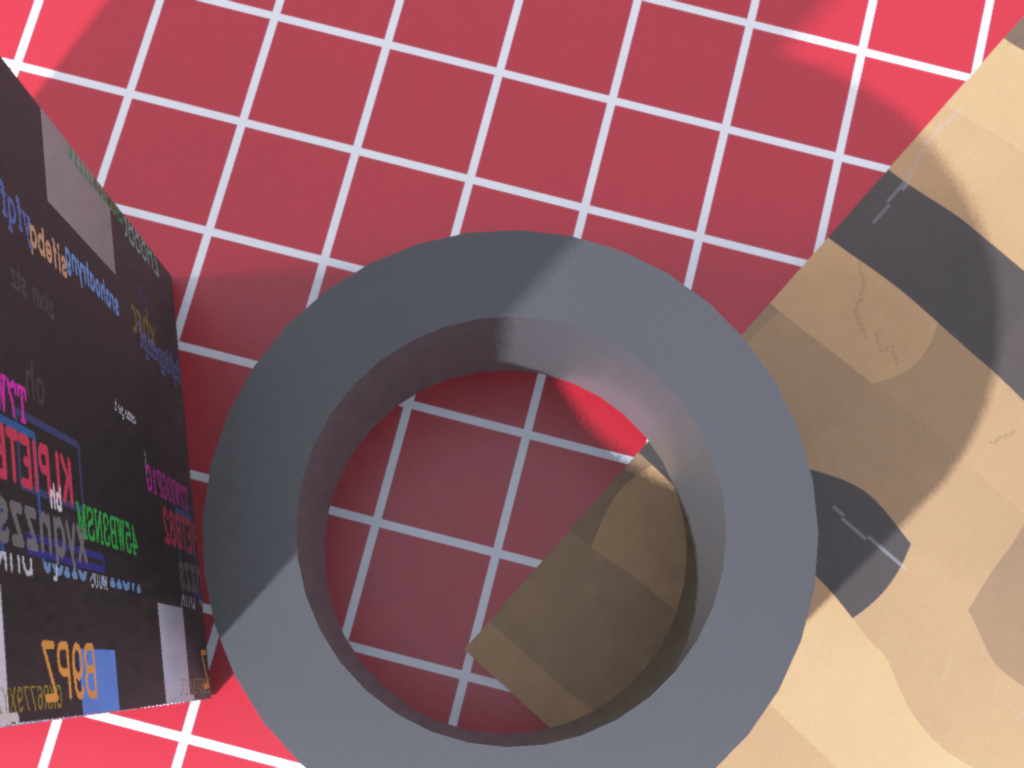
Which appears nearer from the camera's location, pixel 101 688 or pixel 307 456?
pixel 101 688

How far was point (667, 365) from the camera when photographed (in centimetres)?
25.9

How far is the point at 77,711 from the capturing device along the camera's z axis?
0.193 meters

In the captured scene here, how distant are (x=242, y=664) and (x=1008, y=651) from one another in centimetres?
15.9

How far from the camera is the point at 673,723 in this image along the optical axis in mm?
246

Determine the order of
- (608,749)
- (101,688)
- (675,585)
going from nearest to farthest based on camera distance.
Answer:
(101,688)
(608,749)
(675,585)

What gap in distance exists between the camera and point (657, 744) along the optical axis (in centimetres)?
24.6

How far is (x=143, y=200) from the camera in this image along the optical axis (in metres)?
0.313

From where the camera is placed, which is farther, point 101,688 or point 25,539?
point 101,688

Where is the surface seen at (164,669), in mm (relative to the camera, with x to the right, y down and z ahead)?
(-61, 50, 251)

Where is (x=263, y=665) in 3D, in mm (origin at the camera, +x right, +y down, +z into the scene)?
(-43, 49, 247)

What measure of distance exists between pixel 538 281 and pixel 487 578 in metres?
0.071

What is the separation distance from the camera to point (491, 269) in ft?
0.857

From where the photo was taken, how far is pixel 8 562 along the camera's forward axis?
17.2 centimetres

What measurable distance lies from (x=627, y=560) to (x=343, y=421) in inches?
2.75

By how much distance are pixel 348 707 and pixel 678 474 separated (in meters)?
0.087

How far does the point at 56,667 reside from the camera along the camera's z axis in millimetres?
186

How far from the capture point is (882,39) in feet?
1.065

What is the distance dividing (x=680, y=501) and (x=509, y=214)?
0.073 m

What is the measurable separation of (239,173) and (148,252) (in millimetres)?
37

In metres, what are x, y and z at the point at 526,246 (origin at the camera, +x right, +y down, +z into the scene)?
(0.003, -0.025, 0.262)

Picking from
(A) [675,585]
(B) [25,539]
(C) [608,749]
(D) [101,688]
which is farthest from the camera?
(A) [675,585]
